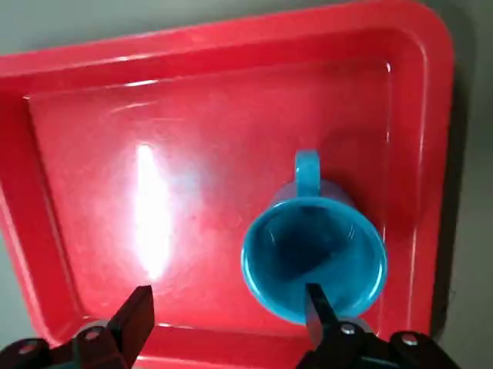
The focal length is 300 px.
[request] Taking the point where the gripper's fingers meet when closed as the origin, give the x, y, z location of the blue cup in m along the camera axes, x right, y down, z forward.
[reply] (0.056, -0.015, 0.066)
